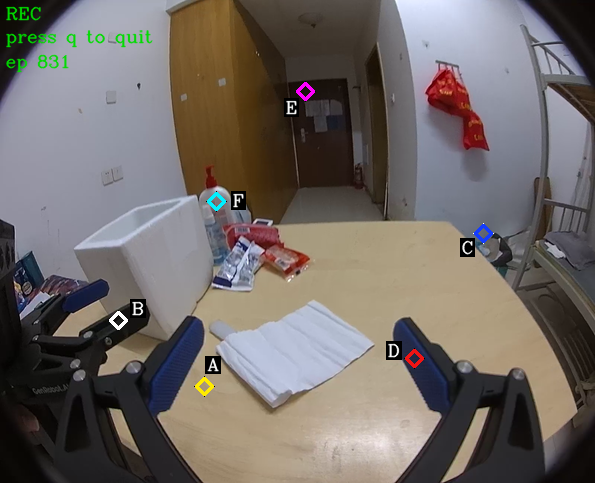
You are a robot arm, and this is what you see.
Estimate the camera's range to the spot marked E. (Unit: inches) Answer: About 129.3 in.
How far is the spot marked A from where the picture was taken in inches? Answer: About 8.5 in.
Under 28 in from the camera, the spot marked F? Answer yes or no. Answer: Yes.
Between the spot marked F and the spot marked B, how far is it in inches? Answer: About 16.5 in.
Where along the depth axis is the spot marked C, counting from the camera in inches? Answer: About 58.2 in.
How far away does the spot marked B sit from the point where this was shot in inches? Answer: About 4.0 in.
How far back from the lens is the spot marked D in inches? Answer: About 3.2 in.
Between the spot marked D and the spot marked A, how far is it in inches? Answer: About 9.2 in.
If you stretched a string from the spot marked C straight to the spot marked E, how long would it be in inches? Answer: About 139.7 in.
